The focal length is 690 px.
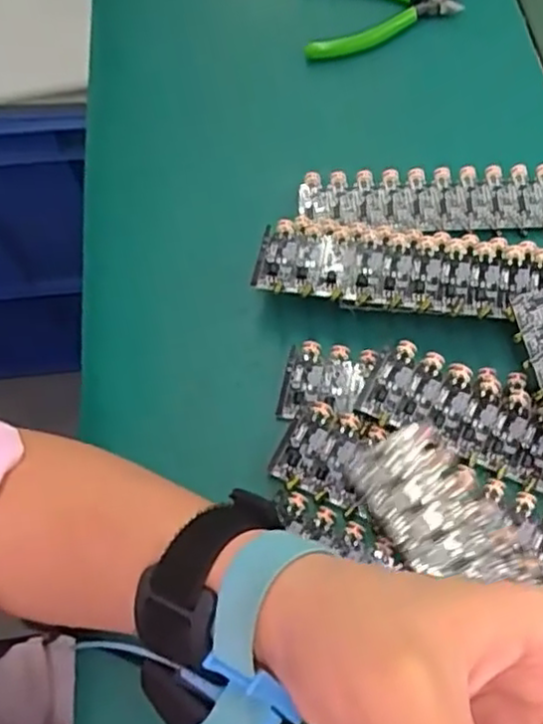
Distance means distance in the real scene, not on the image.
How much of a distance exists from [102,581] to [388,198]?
26.6 centimetres

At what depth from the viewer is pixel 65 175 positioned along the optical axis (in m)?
0.877

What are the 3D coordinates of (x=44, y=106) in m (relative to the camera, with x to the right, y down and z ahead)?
(-0.233, -0.266, 0.792)

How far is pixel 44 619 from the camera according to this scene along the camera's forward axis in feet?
0.972

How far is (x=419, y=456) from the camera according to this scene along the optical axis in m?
0.312

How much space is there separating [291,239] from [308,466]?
0.128m

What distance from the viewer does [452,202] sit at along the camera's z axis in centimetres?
40.3

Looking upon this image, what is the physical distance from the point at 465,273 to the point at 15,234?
77.3 centimetres

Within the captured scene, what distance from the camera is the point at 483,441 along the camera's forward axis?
32.8cm

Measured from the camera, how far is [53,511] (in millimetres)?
278

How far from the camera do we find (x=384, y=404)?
1.124 ft

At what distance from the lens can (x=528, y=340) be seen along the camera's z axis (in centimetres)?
32.7

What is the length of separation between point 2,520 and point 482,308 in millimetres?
237

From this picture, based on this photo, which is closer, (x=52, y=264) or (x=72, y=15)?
(x=72, y=15)

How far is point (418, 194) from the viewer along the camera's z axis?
407 mm

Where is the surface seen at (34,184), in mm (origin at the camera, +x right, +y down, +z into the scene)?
(-276, -208, 892)

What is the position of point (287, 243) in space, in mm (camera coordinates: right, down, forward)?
(11, -64, 385)

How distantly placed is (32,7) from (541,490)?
905 mm

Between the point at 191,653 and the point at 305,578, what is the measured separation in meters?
0.051
